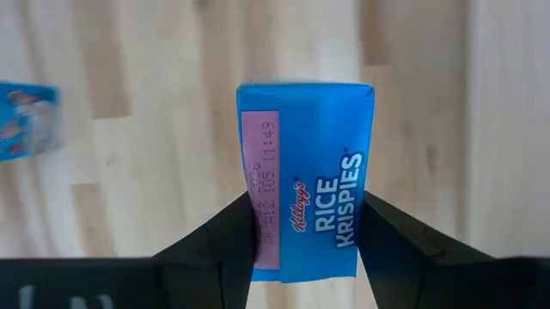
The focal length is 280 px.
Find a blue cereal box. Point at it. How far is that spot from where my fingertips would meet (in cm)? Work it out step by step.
Where the fingertips would meet: pixel (305, 203), depth ~ 10.9 cm
Blue cereal box: pixel (305, 179), depth ~ 8.9 cm
Forward = object depth - fingertip depth = 8.9 - 10.9 = -2.0 cm
Right of the fingertips ~ -0.2 cm
Down from the fingertips ~ -1.1 cm
Distance = sqrt(forward**2 + right**2 + down**2) = sqrt((-2.0)**2 + (-0.2)**2 + (-1.1)**2) = 2.3 cm
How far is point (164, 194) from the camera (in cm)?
33.3
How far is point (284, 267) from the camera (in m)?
0.098
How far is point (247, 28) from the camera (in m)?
0.303
